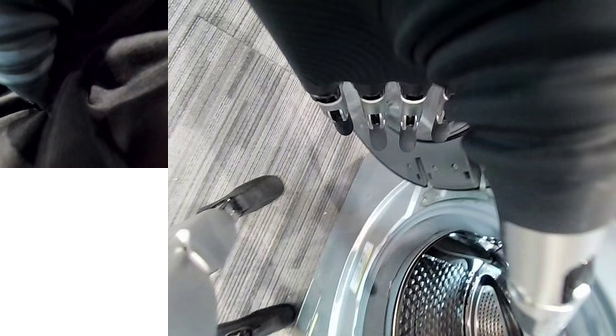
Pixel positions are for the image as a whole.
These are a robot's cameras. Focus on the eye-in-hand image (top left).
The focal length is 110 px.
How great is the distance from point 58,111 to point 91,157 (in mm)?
34

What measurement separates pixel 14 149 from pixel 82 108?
0.191ft

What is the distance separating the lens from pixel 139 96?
0.261ft

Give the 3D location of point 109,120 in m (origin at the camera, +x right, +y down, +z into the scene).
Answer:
(0.018, 0.026, 0.080)

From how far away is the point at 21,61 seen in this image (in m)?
0.057

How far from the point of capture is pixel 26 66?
0.197 ft

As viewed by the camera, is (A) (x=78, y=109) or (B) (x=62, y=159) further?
(A) (x=78, y=109)

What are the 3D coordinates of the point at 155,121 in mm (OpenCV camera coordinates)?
(42, 22, 72)

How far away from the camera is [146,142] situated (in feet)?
0.235

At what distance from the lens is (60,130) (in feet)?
0.219

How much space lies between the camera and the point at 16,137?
0.075m

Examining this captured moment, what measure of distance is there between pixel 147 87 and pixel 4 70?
0.316 feet

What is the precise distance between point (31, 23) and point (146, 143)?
0.097 metres

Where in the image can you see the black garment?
(119, 105)

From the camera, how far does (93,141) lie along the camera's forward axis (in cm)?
7.0

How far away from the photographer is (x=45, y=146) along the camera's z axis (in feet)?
0.208
